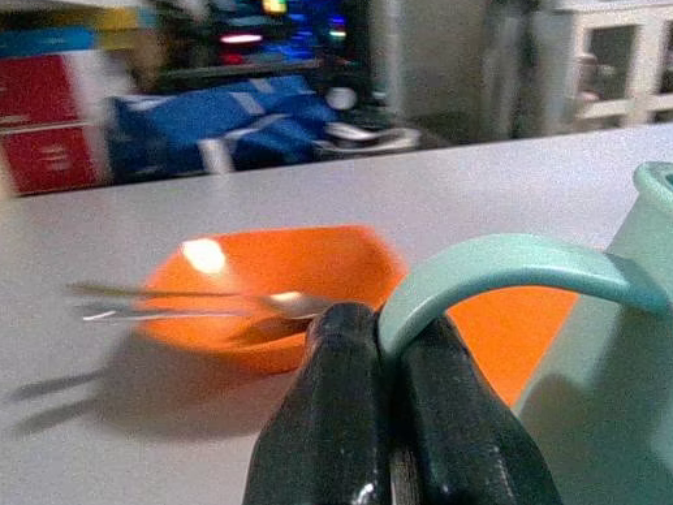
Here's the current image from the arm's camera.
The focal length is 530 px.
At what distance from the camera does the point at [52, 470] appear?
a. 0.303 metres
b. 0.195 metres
a. 0.303 metres
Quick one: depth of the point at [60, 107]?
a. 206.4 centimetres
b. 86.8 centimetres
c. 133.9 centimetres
b. 86.8 centimetres
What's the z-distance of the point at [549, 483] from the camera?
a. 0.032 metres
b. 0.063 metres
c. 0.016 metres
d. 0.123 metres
b. 0.063 metres
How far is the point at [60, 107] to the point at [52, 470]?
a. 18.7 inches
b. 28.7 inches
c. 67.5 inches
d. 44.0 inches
b. 28.7 inches
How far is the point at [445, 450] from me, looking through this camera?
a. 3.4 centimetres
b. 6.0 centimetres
b. 6.0 centimetres
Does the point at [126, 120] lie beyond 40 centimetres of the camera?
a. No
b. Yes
b. Yes
